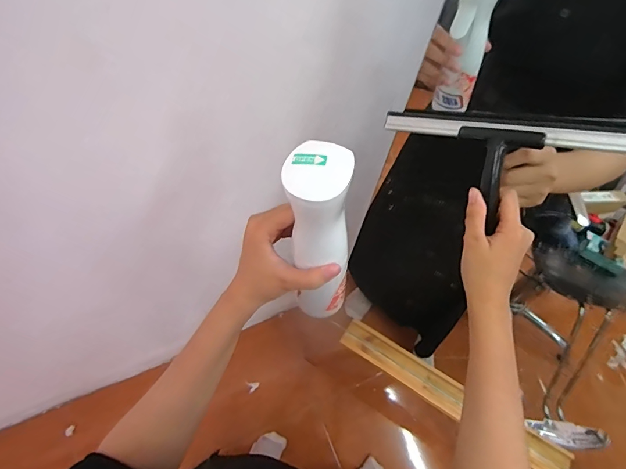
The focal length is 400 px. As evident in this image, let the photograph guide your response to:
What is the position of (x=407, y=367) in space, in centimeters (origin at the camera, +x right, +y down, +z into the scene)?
(24.1, 33.9, 100.3)

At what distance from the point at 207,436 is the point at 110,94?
1290 mm

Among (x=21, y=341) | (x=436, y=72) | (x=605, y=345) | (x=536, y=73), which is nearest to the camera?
(x=436, y=72)

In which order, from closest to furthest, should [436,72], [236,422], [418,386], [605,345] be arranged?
[436,72], [418,386], [236,422], [605,345]

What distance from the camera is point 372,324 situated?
162.4 centimetres

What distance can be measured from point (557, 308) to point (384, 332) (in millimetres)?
937

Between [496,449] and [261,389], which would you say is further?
[261,389]

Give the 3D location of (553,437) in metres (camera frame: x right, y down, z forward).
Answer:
(0.830, 0.703, 1.351)

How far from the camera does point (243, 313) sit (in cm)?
38.7

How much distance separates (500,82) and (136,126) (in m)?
0.675

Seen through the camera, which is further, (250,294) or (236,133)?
(236,133)

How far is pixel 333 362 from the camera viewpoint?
5.063 feet

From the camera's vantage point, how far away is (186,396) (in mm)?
389

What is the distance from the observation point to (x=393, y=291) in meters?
1.608

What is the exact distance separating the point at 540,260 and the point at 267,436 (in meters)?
1.071

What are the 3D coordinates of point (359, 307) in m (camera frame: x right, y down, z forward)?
(0.195, 0.309, 1.659)

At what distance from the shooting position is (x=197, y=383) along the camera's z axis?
0.391m

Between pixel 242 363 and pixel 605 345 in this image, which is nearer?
pixel 242 363

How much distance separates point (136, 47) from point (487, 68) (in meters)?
0.657

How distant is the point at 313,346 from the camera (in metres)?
1.559

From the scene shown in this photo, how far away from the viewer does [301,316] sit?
1583 mm

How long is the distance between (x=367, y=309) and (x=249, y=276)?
52.36 inches

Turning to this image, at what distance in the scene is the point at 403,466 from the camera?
134.6 centimetres
